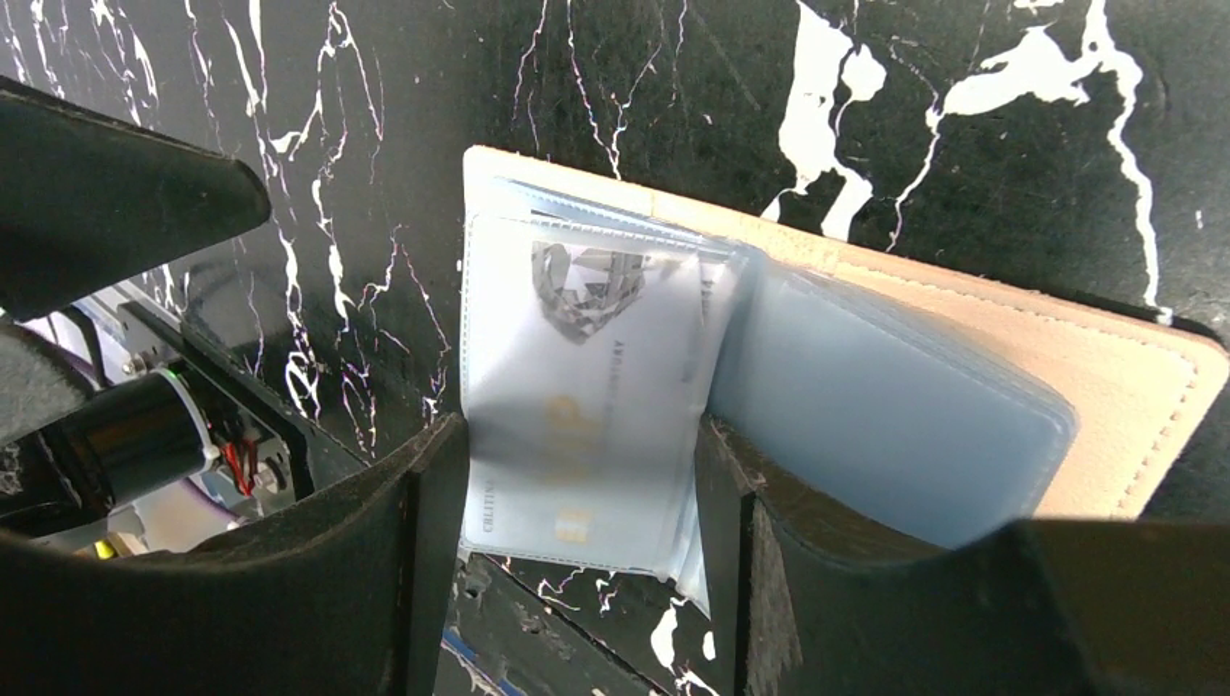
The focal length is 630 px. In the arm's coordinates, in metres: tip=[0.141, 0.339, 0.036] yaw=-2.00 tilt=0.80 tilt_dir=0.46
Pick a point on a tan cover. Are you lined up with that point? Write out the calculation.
Tan cover: at (1133, 370)
Where the gripper would land if lowered vertically: (582, 428)
Gap right in the picture ≈ 0.096 m
Gap up in the picture ≈ 0.033 m
Picture right, in the arm's axes = (cos(yaw), sin(yaw)) = (cos(-2.00), sin(-2.00)) = (-0.416, -0.909)
Picture up, in the arm's axes = (-sin(yaw), cos(yaw)) = (0.909, -0.416)
Move = gap right × picture right + gap up × picture up = 0.096 × (-0.416, -0.909) + 0.033 × (0.909, -0.416) = (-0.010, -0.101) m
Goal = tip + move = (0.141, 0.339) + (-0.010, -0.101) = (0.131, 0.238) m
Length of the move = √((-0.010)² + (-0.101)²) = 0.101 m
Lined up (within 0.02 m)? 0.101 ≥ 0.02, so no
